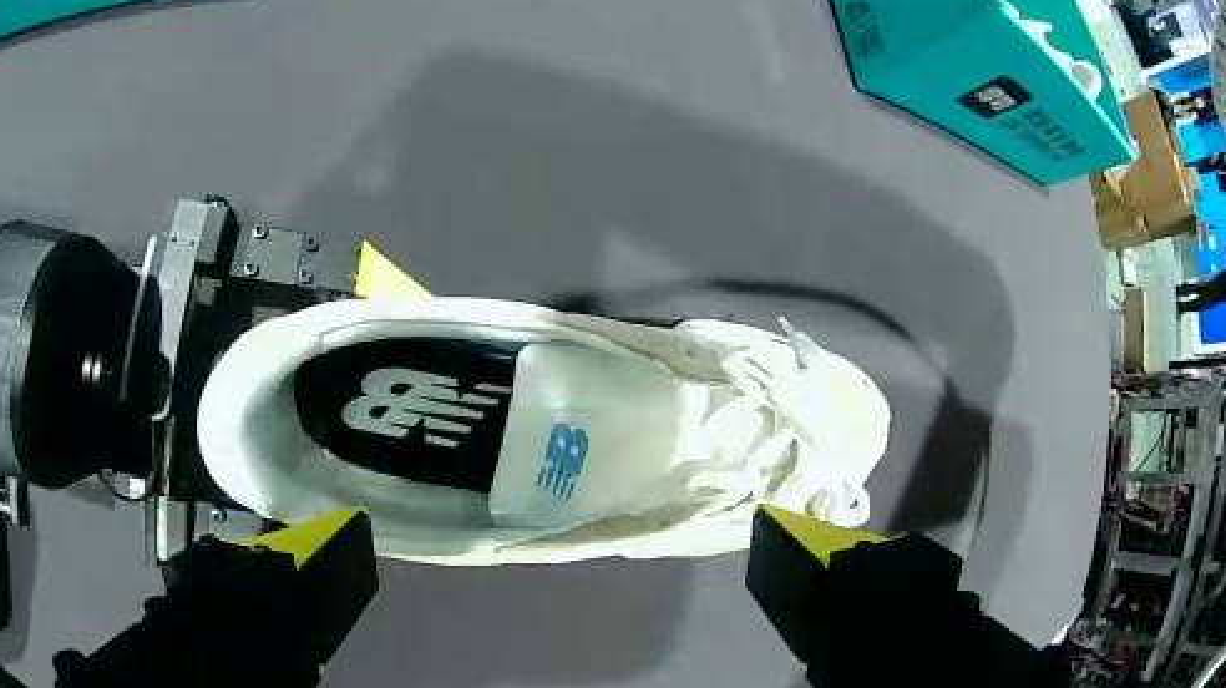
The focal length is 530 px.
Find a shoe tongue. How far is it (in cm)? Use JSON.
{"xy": [604, 425], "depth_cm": 15.8}
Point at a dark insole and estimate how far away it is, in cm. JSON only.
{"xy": [404, 407], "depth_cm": 18.5}
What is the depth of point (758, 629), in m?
0.259
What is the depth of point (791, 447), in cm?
18.2
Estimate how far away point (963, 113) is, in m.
0.306
